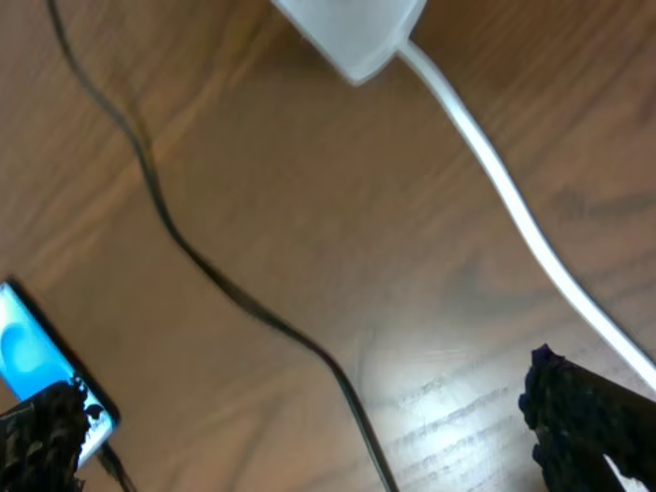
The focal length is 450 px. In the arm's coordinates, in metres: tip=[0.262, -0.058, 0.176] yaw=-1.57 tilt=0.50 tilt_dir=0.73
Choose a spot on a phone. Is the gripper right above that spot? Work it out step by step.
Phone: pixel (18, 339)
Going straight down, the gripper lands at: (392, 283)
Error right in the image ≈ -0.309 m
Error up in the image ≈ -0.065 m
Image right, in the arm's axes = (cos(yaw), sin(yaw)) = (cos(-1.57), sin(-1.57)) = (0.001, -1.000)
Image up, in the arm's axes = (-sin(yaw), cos(yaw)) = (1.000, 0.001)
Move = error right × image right + error up × image up = -0.309 × (0.001, -1.000) + (-0.065) × (1.000, 0.001) = (-0.065, 0.309) m
Goal = tip + move = (0.262, -0.058) + (-0.065, 0.309) = (0.197, 0.251) m
Length of the move = √((-0.065)² + 0.309²) = 0.316 m
Lined up (within 0.02 m)? 0.316 ≥ 0.02, so no
